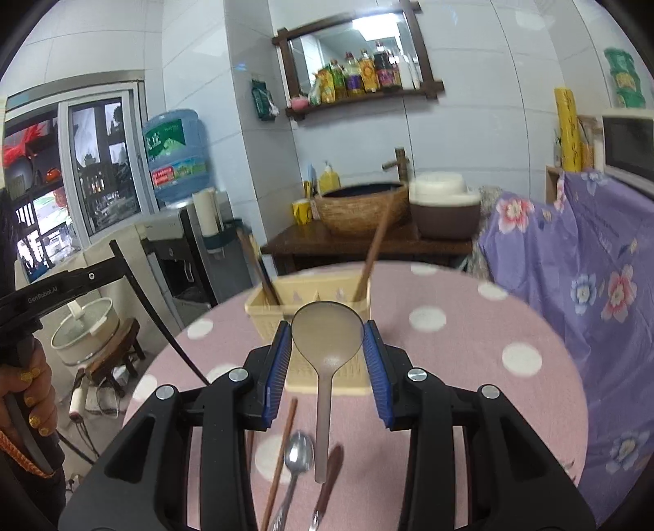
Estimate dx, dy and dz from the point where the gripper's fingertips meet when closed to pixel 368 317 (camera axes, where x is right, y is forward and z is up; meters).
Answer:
(0.041, 0.124, -0.018)

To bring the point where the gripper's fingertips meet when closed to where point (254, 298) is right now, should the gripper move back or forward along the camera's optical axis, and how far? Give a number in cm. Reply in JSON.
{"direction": "forward", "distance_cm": 16.8}

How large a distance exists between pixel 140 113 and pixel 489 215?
1.573 metres

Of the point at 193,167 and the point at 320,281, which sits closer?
the point at 320,281

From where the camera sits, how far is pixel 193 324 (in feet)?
1.779

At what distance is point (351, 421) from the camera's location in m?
0.274

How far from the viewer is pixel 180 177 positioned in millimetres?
827

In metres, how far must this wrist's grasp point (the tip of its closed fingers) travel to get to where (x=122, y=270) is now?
0.182

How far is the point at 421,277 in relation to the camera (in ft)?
1.833

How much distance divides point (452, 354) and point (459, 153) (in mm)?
980

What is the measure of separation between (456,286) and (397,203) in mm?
424

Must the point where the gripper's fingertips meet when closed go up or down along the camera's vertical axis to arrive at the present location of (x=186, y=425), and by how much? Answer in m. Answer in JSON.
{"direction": "down", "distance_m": 0.018}

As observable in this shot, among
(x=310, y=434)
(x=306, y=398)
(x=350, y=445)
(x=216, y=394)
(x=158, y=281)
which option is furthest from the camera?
(x=158, y=281)

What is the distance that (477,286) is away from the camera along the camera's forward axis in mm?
474

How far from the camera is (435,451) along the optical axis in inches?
1.78

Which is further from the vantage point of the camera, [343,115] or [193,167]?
[343,115]

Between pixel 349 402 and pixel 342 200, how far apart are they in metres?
0.654

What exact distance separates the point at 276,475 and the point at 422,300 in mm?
407

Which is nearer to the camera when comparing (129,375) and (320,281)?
(320,281)

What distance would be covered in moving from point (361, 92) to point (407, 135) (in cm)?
28.9

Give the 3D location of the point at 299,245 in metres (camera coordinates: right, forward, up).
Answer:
(-0.102, 0.934, 0.068)

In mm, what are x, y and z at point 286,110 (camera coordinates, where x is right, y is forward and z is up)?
(-206, 1095, 782)

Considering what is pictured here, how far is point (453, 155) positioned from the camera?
0.968 meters

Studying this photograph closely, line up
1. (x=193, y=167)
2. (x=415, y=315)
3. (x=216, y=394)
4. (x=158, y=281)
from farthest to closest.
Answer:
(x=158, y=281), (x=193, y=167), (x=415, y=315), (x=216, y=394)

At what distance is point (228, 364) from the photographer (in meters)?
0.405

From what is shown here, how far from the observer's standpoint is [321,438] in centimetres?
9.5

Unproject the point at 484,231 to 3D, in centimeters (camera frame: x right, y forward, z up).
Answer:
(49.4, 67.5, 10.1)
